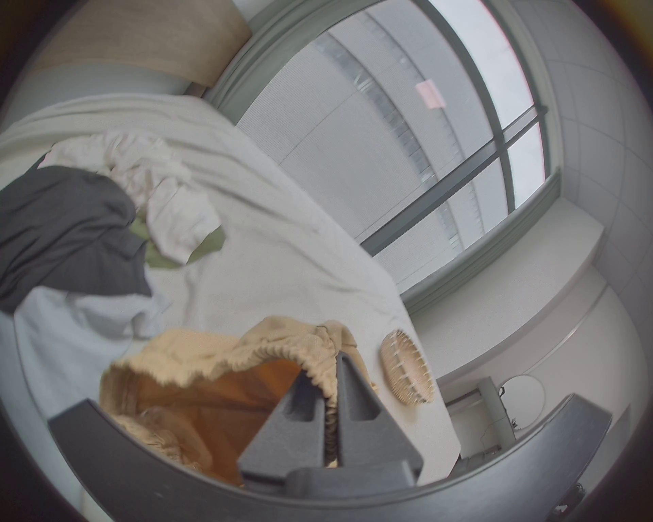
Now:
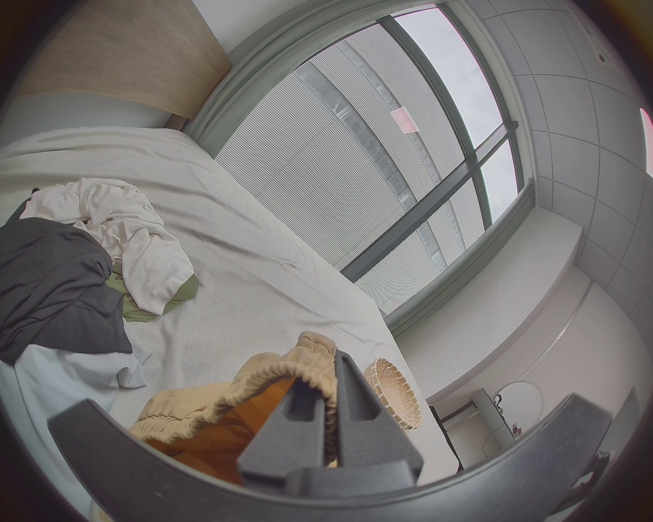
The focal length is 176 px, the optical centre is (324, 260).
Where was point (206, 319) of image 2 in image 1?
[233, 271]
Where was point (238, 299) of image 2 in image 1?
[264, 256]
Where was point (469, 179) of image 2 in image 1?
[495, 161]
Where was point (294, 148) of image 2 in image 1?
[315, 117]
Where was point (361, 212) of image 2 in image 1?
[382, 186]
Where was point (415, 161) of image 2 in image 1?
[439, 138]
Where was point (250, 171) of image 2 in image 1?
[270, 140]
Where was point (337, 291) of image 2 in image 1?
[355, 263]
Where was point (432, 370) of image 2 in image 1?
[441, 352]
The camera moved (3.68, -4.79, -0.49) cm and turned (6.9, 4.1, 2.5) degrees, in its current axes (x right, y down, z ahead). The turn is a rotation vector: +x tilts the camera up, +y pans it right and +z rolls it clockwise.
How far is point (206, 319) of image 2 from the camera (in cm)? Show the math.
In image 1: (233, 271)
Lens distortion: too large to triangulate
Depth by eye ≈ 27.5 cm
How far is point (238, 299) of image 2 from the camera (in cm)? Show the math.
In image 1: (264, 256)
Lens distortion: too large to triangulate
Depth by eye ≈ 37.4 cm
